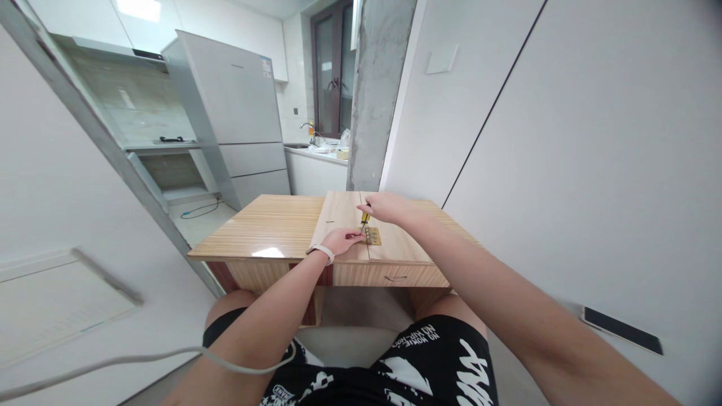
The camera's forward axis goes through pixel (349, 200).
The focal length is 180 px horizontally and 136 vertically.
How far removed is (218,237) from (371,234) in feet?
1.589

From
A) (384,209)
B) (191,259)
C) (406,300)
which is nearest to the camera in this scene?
(384,209)

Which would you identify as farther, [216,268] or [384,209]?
[216,268]

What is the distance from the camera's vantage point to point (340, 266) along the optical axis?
1.676 ft

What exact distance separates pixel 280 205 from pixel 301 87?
2.129 metres

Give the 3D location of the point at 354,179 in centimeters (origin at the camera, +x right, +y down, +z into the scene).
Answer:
(3.4, -18.7, 116.2)

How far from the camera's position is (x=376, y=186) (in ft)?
3.529

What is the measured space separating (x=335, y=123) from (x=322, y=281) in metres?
2.125

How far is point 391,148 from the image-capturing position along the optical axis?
3.052 feet

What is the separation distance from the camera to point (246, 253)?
1.623ft

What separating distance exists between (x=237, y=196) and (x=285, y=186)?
0.477 meters

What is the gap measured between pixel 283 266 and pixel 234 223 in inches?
11.59

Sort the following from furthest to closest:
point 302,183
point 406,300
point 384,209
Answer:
1. point 302,183
2. point 406,300
3. point 384,209

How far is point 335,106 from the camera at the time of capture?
6.316ft

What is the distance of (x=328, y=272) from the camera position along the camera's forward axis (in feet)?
1.729

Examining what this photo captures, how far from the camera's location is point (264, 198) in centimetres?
83.7

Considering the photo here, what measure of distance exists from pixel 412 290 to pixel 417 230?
1030 millimetres

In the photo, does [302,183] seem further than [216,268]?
Yes

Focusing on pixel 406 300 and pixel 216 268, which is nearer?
pixel 216 268

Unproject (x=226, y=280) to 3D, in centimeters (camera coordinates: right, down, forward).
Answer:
(-40.4, 35.2, 58.0)

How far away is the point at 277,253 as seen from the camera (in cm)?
50.0

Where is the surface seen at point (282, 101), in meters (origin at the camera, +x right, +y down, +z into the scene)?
(-0.908, -1.799, 2.400)

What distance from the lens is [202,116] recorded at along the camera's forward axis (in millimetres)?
1272
